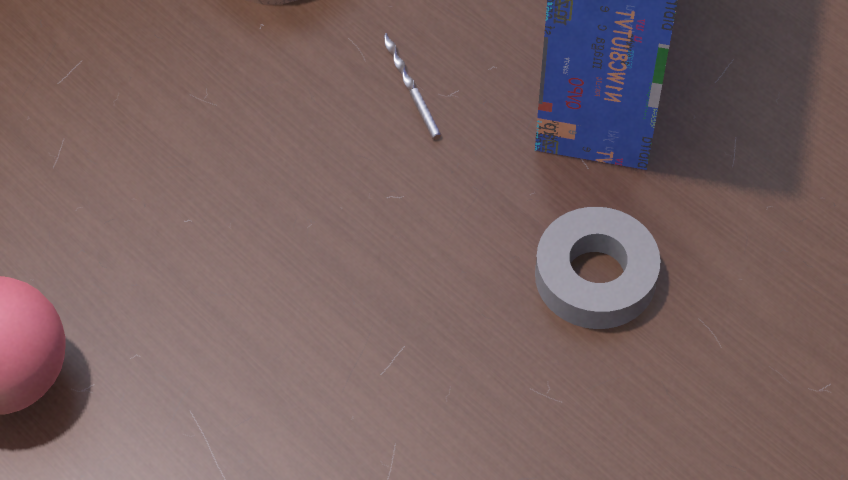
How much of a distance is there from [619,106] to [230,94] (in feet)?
0.779

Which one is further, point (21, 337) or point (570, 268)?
point (570, 268)

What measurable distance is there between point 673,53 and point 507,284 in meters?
0.194

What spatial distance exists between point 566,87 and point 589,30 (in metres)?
0.052

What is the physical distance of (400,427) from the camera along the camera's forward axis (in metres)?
0.898

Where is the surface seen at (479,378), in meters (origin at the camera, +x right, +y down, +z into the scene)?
(0.030, 0.075, 0.913)

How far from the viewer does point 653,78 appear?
2.997ft

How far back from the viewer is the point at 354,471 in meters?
0.885

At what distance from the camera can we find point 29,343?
858 mm

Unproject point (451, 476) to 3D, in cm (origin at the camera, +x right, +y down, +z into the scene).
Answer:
(1.4, 12.3, 88.3)

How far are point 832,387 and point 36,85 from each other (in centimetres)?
49.7

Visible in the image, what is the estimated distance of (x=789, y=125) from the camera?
1.002 metres

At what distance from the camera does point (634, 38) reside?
88.9 cm

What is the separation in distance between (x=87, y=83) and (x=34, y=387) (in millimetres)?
229

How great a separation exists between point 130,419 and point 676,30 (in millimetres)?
408

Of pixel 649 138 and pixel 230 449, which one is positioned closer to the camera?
pixel 230 449

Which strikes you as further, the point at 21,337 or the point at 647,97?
the point at 647,97

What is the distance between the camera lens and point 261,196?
977 mm

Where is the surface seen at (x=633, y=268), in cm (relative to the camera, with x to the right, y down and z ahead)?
(11.5, 1.6, 92.7)

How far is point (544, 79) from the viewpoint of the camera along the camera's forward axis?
3.067 feet

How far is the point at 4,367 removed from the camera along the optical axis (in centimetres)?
85.2
